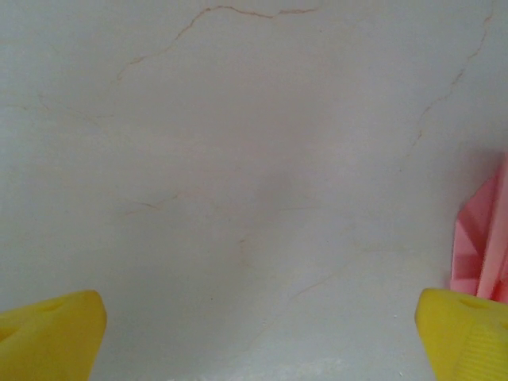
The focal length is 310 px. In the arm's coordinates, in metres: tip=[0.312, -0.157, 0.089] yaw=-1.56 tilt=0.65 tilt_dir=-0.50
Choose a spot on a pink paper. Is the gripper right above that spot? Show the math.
Pink paper: pixel (481, 238)
Going straight down, the gripper lands at: (210, 271)
Offset right in the picture ~ 0.197 m
Offset up in the picture ~ 0.010 m
Picture right, in the arm's axes = (cos(yaw), sin(yaw)) = (cos(-1.56), sin(-1.56)) = (0.011, -1.000)
Picture up, in the arm's axes = (-sin(yaw), cos(yaw)) = (1.000, 0.011)
Move = offset right * picture right + offset up * picture up = 0.197 * (0.011, -1.000) + 0.010 * (1.000, 0.011) = (0.012, -0.197) m
Target = tip + move = (0.312, -0.157) + (0.012, -0.197) = (0.324, -0.354) m
Length of the move = sqrt(0.012**2 + (-0.197)**2) = 0.197 m
Lined up (within 0.02 m)? 0.197 >= 0.02, so no
